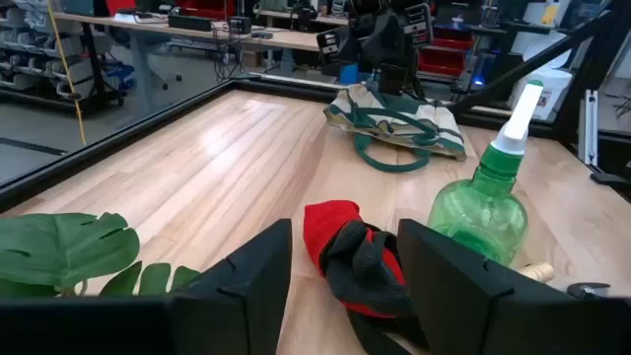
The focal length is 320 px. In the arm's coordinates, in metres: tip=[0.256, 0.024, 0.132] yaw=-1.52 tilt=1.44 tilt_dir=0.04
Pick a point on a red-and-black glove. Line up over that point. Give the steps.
Red-and-black glove: pixel (355, 258)
Going straight down, the gripper lands: below the picture
Offset right in the picture ~ 0.025 m
Offset up in the picture ~ 0.087 m
Picture right, in the arm's axes = (cos(yaw), sin(yaw)) = (cos(-1.52), sin(-1.52)) = (0.051, -0.999)
Picture up, in the arm's axes = (-sin(yaw), cos(yaw)) = (0.999, 0.051)
Move = offset right * picture right + offset up * picture up = 0.025 * (0.051, -0.999) + 0.087 * (0.999, 0.051) = (0.088, -0.021) m
New position = tip + move = (0.256, 0.024) + (0.088, -0.021) = (0.344, 0.003) m
Length of the move = sqrt(0.088**2 + (-0.021)**2) = 0.090 m
Lined up before the move (within 0.02 m)? 0.090 >= 0.02, so no
